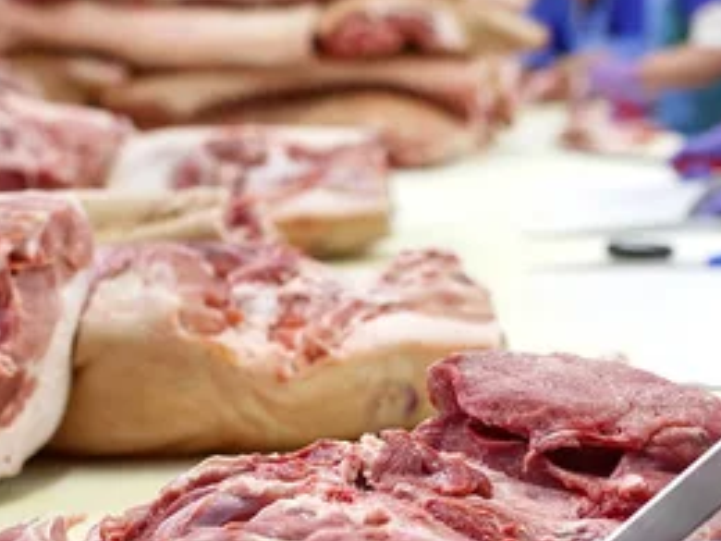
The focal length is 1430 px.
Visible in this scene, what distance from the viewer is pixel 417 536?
1.37m

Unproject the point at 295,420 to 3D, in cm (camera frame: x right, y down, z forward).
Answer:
(-10, 23, 218)

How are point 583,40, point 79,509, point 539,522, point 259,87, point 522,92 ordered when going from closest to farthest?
1. point 539,522
2. point 79,509
3. point 259,87
4. point 522,92
5. point 583,40

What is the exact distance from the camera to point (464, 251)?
3673 mm

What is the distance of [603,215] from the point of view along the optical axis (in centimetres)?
411

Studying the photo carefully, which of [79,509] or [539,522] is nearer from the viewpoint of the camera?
[539,522]

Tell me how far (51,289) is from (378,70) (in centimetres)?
297

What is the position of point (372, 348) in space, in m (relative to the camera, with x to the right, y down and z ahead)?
(0.02, 0.12, 2.17)

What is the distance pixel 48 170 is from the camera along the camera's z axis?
11.3 ft

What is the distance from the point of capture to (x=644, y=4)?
33.3 feet

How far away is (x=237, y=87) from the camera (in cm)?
479

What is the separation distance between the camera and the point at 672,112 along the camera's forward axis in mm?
6410

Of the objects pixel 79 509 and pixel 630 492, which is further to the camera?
pixel 79 509

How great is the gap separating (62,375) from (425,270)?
64 cm

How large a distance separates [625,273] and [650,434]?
1.70 m

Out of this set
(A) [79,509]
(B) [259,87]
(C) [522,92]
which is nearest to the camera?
(A) [79,509]

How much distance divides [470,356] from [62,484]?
0.71 metres

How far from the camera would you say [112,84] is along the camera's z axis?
4656mm

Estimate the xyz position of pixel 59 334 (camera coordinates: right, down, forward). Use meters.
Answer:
(-0.44, 0.09, 2.13)

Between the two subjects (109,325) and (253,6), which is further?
(253,6)

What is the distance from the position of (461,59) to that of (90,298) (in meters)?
3.14

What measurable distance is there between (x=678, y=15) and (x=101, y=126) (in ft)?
15.1

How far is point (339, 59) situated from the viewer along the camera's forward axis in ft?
16.2
